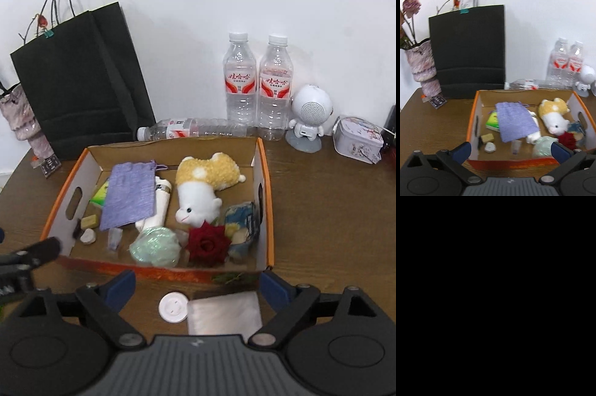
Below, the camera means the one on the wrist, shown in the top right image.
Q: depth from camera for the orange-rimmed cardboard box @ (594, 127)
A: 0.285 m
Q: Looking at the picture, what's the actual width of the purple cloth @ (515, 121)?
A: 0.092 m
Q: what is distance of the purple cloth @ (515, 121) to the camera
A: 0.339 m
